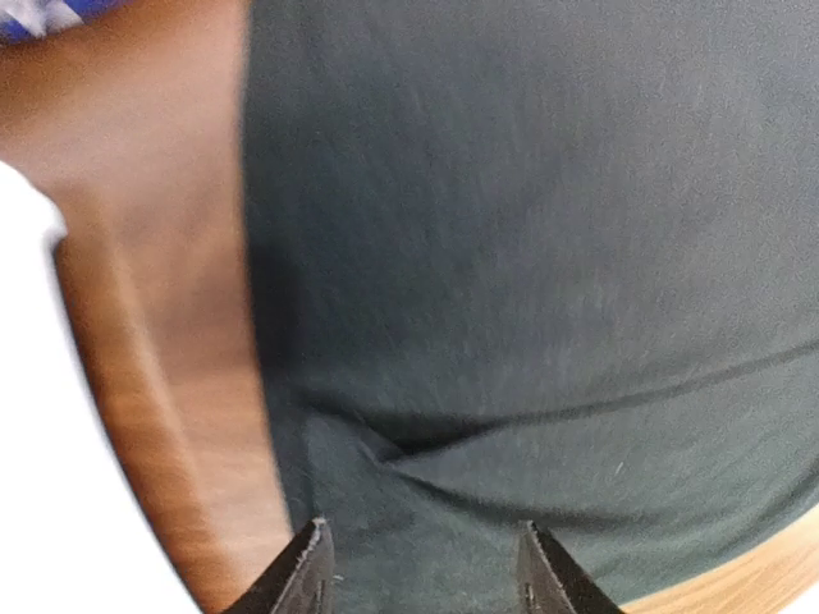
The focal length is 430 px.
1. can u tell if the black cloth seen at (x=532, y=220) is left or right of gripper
Confirmed: right.
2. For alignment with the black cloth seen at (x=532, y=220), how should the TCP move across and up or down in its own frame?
Go 0.041 meters right and 0.056 meters up.
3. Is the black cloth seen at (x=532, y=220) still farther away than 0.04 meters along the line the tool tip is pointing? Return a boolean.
true
